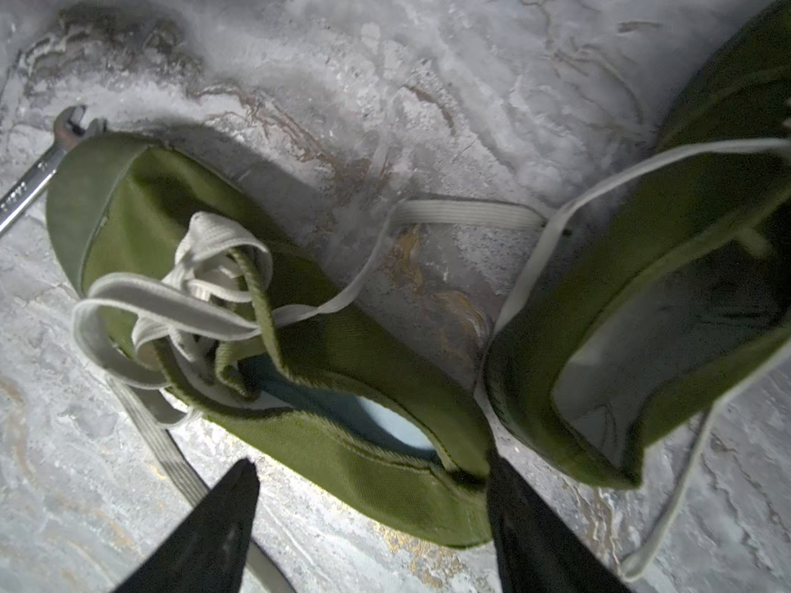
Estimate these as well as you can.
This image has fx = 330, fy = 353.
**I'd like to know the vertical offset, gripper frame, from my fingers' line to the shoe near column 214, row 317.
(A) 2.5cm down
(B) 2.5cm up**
B

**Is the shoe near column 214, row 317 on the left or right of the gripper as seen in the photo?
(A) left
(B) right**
A

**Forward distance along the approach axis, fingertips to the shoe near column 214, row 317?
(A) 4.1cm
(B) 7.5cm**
A

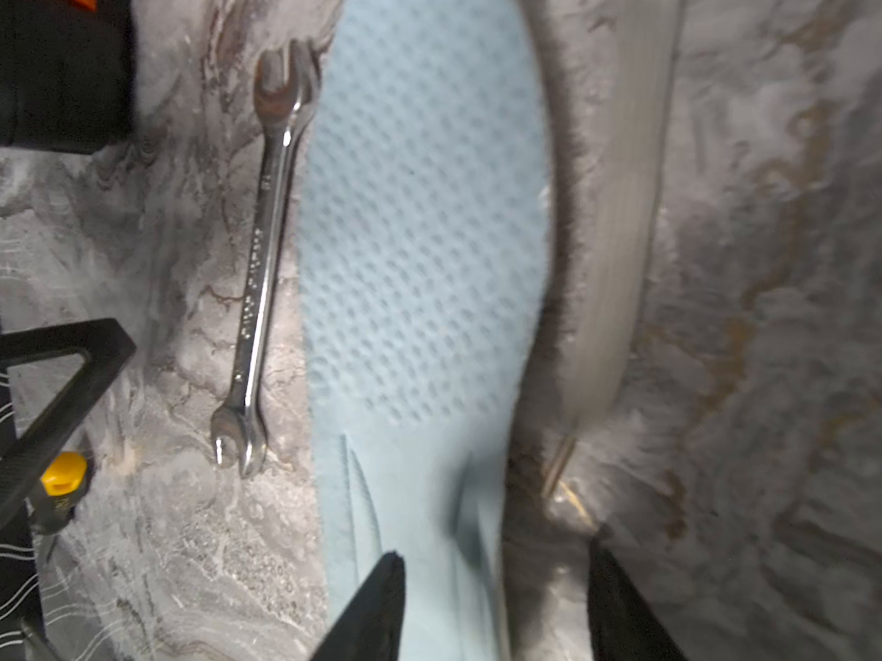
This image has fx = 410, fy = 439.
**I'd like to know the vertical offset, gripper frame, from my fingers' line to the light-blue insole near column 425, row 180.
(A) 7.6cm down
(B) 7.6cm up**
B

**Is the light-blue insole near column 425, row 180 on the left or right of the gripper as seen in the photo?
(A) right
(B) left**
B

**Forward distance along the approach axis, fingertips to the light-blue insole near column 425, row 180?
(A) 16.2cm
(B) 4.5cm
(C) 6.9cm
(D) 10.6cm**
B

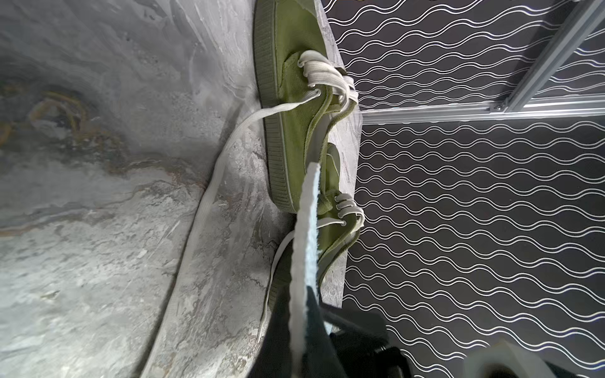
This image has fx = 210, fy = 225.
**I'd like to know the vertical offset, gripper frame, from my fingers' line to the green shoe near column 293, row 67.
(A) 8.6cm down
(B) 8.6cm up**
B

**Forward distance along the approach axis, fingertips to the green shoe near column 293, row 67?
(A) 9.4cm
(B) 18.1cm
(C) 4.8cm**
B

